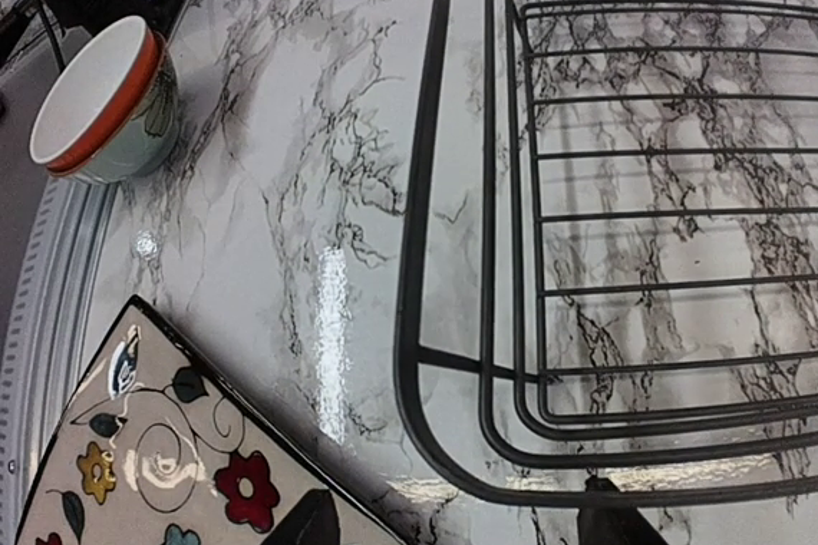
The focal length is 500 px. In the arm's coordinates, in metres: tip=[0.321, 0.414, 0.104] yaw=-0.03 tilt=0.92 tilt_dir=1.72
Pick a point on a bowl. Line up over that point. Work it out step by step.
Bowl: at (101, 86)
Where the gripper would land: (509, 494)
Offset right in the image ≈ -0.241 m
Offset up in the image ≈ 0.220 m
Image right, in the arm's axes = (cos(yaw), sin(yaw)) = (cos(-0.03), sin(-0.03)) = (1.000, -0.030)
Image up, in the arm's axes = (-sin(yaw), cos(yaw)) = (0.030, 1.000)
Move = offset right * image right + offset up * image up = -0.241 * (1.000, -0.030) + 0.220 * (0.030, 1.000) = (-0.234, 0.227) m
Goal = tip + move = (0.321, 0.414) + (-0.234, 0.227) = (0.087, 0.641) m
Length of the move = sqrt((-0.234)^2 + 0.227^2) = 0.326 m
Lined up already (within 0.02 m)? 0.326 >= 0.02, so no
